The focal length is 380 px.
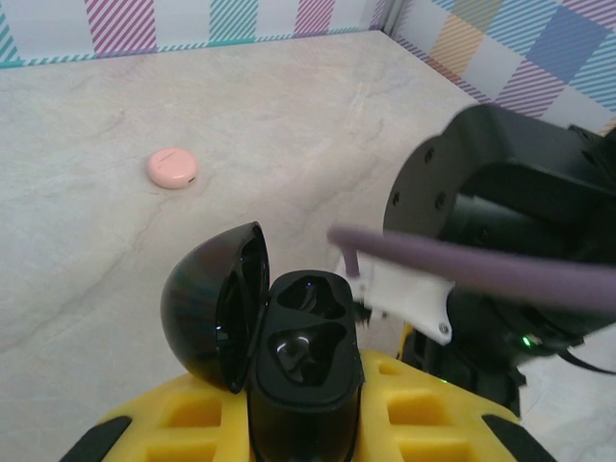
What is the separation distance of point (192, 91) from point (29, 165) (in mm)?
217

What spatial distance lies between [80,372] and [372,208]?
318mm

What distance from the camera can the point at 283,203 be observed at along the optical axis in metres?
0.407

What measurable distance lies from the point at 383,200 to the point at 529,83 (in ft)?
1.478

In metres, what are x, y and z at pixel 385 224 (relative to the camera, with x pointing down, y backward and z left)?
(-0.004, -0.179, -0.039)

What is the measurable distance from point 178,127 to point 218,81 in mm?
123

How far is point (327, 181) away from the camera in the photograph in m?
0.445

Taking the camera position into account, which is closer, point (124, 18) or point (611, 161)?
point (611, 161)

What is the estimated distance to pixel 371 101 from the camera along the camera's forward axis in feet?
1.931

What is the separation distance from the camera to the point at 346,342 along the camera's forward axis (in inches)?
2.97

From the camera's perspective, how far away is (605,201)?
128 millimetres

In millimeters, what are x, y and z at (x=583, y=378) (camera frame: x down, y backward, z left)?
(137, -351, -264)

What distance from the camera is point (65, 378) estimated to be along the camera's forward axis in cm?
25.5

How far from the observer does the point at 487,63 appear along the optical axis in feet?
2.351

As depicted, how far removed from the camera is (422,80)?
2.242ft

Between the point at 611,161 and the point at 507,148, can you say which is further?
the point at 611,161

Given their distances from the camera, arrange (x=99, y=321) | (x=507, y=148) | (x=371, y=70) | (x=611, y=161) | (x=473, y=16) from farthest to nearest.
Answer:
(x=473, y=16) > (x=371, y=70) > (x=99, y=321) > (x=611, y=161) > (x=507, y=148)

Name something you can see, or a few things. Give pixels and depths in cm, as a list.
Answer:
- pink case (172, 169): 37.6 cm
- black charging case (306, 337): 7.8 cm
